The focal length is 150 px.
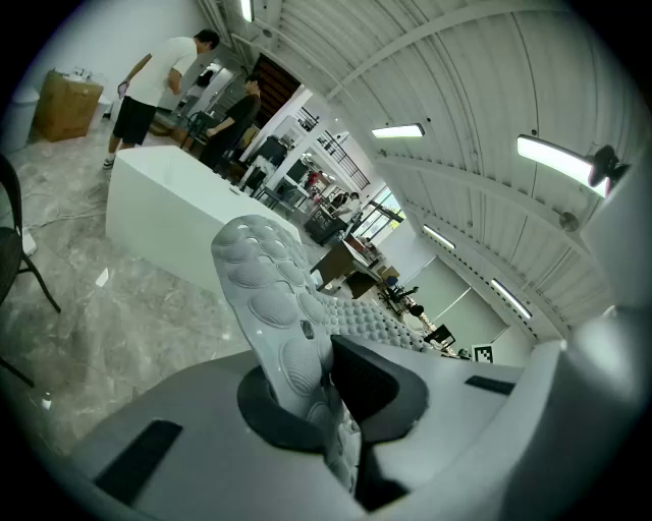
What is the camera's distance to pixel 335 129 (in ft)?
13.95

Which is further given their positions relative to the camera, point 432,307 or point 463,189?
point 432,307

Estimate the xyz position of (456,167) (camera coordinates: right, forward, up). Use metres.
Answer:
(2.041, 1.784, 1.456)

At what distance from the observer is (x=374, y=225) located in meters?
5.64

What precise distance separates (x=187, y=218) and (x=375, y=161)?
4381 mm

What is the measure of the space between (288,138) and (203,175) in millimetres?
4445

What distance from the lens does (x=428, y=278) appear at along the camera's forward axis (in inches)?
197.78

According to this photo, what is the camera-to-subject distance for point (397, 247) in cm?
570.8

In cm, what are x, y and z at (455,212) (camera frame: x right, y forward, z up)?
(283.9, 275.1, 104.6)

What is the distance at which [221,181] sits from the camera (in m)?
1.08

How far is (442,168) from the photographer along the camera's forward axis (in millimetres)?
1986

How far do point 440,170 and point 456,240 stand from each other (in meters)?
2.23

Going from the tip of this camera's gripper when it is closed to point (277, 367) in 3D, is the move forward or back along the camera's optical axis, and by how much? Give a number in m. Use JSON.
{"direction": "back", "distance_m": 0.049}

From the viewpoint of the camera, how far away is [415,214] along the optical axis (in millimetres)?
4691

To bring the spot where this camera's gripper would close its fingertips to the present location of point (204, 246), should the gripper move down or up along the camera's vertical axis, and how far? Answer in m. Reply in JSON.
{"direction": "up", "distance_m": 0.127}

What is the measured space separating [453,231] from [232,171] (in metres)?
5.46

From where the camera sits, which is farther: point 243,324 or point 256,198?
point 256,198

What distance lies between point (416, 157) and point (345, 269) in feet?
8.85

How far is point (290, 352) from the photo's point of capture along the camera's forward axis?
2.66 inches

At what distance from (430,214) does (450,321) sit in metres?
3.48

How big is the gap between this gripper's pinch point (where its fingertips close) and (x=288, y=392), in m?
0.06

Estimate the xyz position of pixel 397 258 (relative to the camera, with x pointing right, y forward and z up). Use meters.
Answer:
(2.708, 5.643, 0.007)

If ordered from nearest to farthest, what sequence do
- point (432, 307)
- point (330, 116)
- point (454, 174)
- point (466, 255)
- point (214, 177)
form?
point (214, 177)
point (454, 174)
point (330, 116)
point (466, 255)
point (432, 307)

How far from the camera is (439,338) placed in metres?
3.57

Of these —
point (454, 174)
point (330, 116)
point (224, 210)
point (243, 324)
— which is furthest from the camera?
point (330, 116)

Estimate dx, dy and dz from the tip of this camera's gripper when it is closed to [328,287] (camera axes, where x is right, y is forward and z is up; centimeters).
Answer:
(0.6, 250.3, -43.5)
